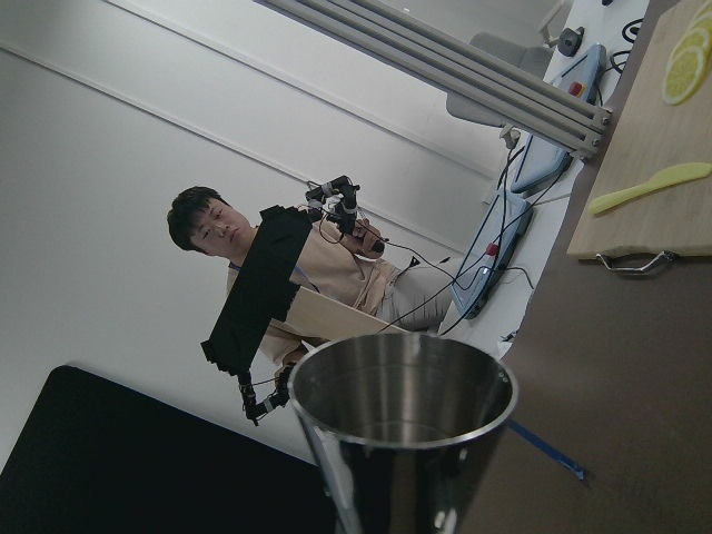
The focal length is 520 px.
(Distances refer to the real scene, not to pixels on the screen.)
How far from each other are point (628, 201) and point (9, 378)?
8.899 ft

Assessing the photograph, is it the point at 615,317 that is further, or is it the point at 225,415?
the point at 225,415

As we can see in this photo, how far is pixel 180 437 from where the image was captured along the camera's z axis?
239.1cm

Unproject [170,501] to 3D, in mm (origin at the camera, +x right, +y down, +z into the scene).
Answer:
(-845, 1052, 2349)

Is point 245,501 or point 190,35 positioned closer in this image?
point 245,501

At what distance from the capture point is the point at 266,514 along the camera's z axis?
7.853ft

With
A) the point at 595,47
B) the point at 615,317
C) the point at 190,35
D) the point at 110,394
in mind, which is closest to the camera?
the point at 615,317

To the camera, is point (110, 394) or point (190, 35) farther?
point (190, 35)

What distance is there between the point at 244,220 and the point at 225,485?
1320 millimetres

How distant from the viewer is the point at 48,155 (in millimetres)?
2463

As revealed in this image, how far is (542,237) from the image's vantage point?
1018 millimetres

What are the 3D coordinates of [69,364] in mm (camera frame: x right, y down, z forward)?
(-1345, 443, 2420)

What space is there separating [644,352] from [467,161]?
2.396 meters

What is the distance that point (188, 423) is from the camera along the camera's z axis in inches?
94.68

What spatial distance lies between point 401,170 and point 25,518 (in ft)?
7.845

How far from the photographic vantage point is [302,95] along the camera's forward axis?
8.630ft

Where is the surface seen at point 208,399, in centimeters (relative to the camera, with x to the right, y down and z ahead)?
(-71.1, 62.5, 248.8)

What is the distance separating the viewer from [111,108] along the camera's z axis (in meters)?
2.507

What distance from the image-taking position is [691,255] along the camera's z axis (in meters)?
0.438

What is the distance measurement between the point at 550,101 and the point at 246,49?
2.262 meters

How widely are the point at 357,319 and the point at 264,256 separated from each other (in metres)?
0.280

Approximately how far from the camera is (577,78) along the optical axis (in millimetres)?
1100

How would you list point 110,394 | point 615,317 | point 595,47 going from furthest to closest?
point 110,394, point 595,47, point 615,317
